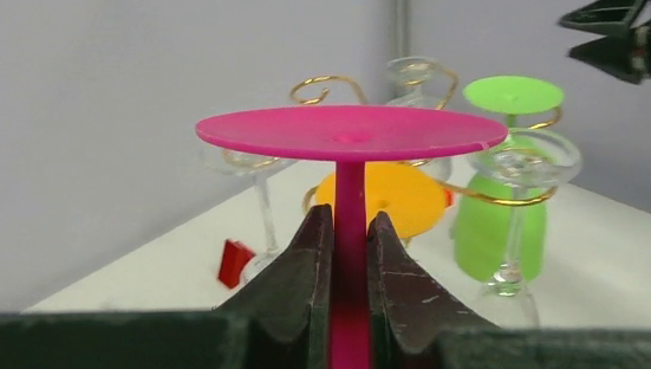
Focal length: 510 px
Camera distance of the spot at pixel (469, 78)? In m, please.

0.994

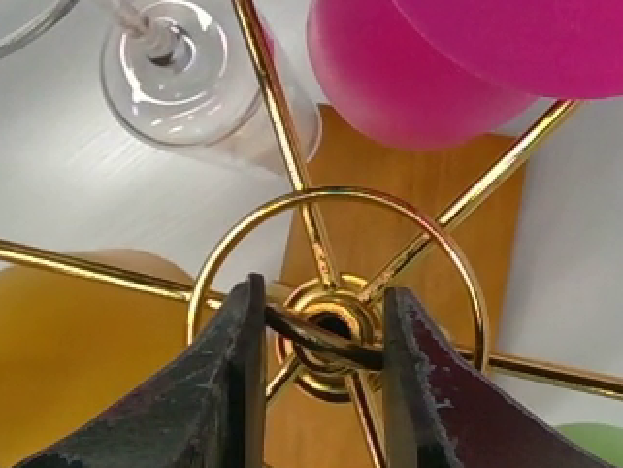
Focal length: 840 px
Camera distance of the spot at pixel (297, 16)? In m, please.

0.494

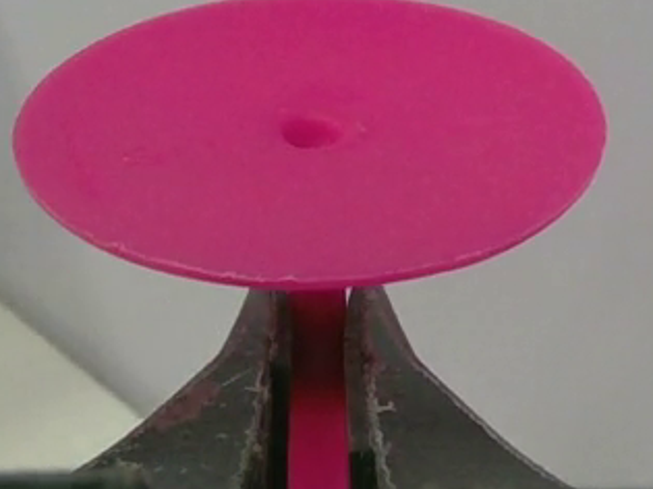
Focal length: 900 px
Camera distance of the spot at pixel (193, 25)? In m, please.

0.133

